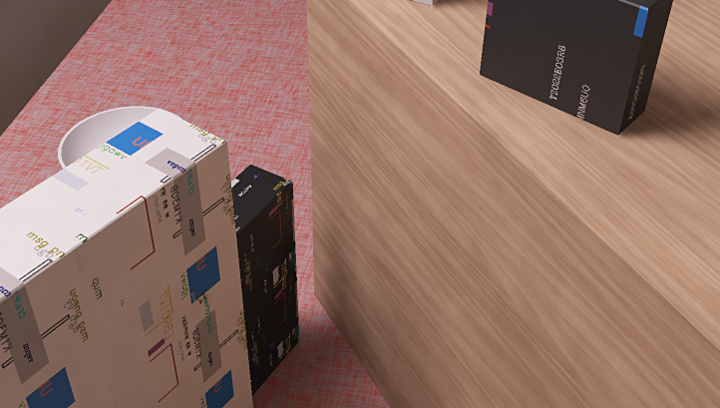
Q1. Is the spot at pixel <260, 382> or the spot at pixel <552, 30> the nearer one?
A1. The spot at pixel <552, 30>.

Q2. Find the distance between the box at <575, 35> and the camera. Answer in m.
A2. 0.449 m.

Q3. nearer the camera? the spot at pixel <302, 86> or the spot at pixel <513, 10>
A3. The spot at pixel <513, 10>.

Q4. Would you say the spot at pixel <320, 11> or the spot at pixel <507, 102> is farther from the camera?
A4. The spot at pixel <320, 11>.

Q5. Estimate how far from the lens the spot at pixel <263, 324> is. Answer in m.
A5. 0.700 m.

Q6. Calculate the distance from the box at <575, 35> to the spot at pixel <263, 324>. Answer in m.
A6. 0.352 m.

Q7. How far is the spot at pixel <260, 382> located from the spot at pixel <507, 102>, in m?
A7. 0.351 m.

